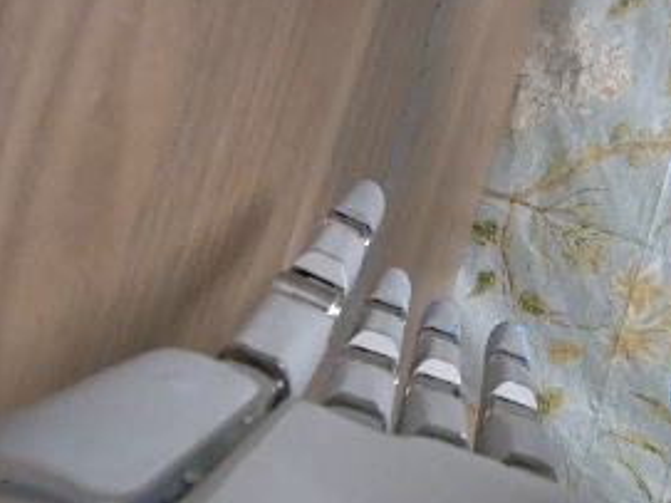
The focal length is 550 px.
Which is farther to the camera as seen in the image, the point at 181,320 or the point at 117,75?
the point at 181,320

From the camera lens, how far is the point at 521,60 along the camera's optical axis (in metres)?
0.554

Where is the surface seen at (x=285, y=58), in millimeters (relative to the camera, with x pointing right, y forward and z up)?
(-15, 220, 64)

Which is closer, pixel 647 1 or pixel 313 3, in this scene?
pixel 313 3

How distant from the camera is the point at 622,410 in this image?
0.504 meters

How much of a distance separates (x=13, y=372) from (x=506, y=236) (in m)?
0.484

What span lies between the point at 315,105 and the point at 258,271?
0.220 ft

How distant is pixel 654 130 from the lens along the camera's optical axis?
0.497 m

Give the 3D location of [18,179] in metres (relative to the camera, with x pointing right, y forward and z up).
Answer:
(-0.069, 0.152, 0.014)

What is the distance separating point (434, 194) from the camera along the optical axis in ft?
1.366

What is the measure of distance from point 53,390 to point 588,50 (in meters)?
0.545

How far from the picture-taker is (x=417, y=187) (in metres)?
0.372

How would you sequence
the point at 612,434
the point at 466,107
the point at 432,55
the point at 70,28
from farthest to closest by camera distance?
1. the point at 612,434
2. the point at 466,107
3. the point at 432,55
4. the point at 70,28

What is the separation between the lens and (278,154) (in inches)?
9.07

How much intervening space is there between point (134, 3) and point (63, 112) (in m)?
0.033

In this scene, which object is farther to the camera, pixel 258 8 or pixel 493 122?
pixel 493 122

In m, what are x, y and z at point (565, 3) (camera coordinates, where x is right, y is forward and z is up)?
(0.240, 0.556, 0.239)

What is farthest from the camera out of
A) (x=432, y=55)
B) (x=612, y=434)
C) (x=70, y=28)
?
(x=612, y=434)

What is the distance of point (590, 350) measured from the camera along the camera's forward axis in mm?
519

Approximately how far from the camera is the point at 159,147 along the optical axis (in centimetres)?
18.5

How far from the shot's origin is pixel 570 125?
542 mm

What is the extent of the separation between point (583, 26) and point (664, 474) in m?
0.439

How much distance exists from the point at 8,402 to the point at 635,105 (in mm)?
540
